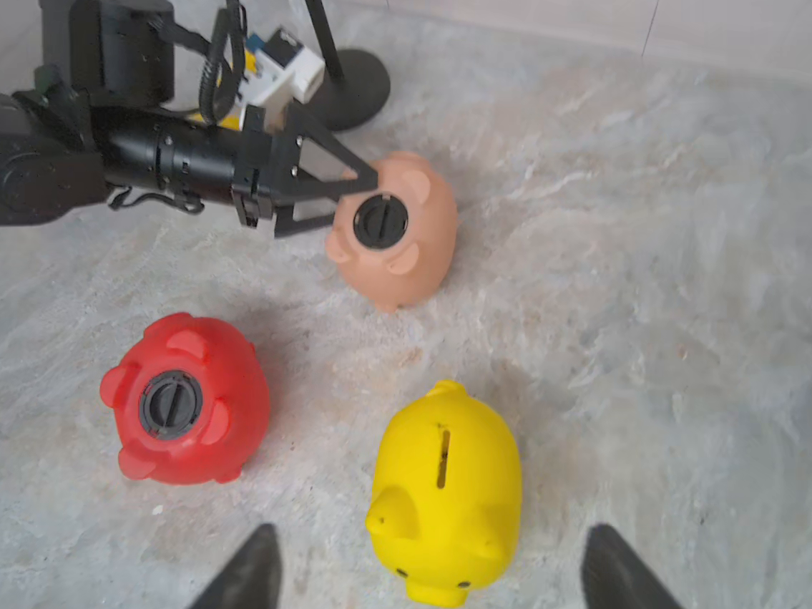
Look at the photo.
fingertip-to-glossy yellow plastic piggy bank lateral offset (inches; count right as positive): 0.4
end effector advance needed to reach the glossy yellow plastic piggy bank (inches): 5.5
